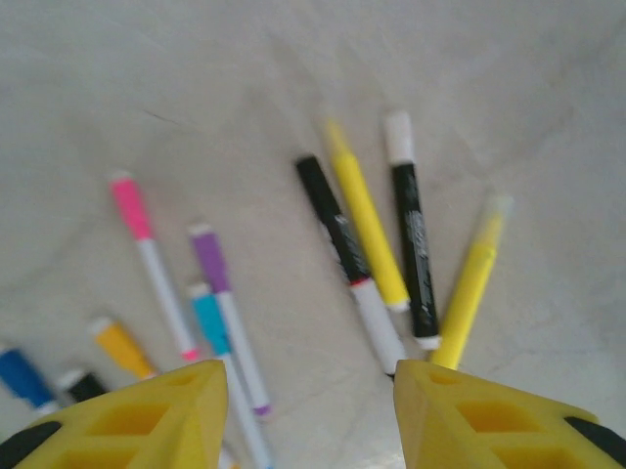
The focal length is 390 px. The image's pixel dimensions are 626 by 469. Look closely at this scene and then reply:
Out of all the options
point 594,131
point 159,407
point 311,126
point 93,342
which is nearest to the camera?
point 159,407

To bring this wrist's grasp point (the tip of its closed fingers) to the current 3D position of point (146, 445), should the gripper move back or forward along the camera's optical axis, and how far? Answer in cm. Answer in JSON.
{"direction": "back", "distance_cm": 3.6}

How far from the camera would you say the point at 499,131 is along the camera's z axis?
0.854 ft

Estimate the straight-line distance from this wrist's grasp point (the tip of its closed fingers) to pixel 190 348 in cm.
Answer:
13.9

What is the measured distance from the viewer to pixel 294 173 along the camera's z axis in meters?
0.238

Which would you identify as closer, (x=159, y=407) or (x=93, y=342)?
(x=159, y=407)

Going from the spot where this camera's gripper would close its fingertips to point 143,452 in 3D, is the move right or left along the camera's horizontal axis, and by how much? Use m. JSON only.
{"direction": "left", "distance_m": 0.025}

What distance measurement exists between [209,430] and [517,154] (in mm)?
263

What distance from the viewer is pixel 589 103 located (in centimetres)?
27.2

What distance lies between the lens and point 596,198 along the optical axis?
0.870 feet

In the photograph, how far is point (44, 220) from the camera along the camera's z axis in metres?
0.216

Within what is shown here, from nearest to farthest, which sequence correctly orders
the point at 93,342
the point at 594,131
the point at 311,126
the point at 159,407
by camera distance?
the point at 159,407, the point at 93,342, the point at 311,126, the point at 594,131

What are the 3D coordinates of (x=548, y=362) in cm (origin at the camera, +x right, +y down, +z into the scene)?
(15.7, 8.3, 24.8)

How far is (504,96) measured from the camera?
0.864 ft

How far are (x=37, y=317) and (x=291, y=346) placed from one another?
0.143 metres

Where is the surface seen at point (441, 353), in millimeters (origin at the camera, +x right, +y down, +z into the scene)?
(81, 70, 229)

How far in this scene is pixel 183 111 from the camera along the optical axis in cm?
23.3

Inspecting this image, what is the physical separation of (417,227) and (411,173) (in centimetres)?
3.3

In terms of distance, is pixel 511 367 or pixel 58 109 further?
pixel 511 367

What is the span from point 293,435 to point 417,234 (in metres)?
0.138

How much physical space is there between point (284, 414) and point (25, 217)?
0.610 ft

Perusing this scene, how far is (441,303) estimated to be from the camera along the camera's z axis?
0.795 ft

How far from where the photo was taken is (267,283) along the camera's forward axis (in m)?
0.229

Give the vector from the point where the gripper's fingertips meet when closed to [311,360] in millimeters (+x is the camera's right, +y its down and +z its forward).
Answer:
(2, 39, 136)

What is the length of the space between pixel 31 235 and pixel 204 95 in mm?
129

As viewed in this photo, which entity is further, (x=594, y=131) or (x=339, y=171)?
(x=594, y=131)

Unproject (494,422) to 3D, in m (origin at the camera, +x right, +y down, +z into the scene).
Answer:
(0.035, 0.035, 0.071)
